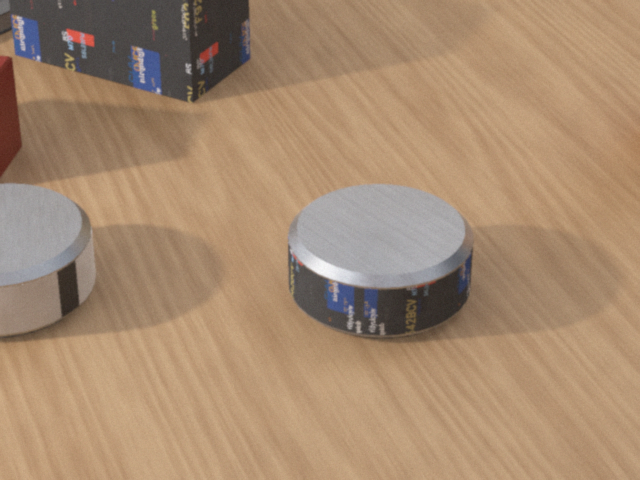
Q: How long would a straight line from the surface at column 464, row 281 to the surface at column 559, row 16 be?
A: 331 millimetres
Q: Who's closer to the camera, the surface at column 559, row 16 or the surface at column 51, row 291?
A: The nearer one is the surface at column 51, row 291.
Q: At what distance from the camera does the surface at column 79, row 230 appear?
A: 741 millimetres.
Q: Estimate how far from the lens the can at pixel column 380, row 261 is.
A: 720 millimetres from the camera.
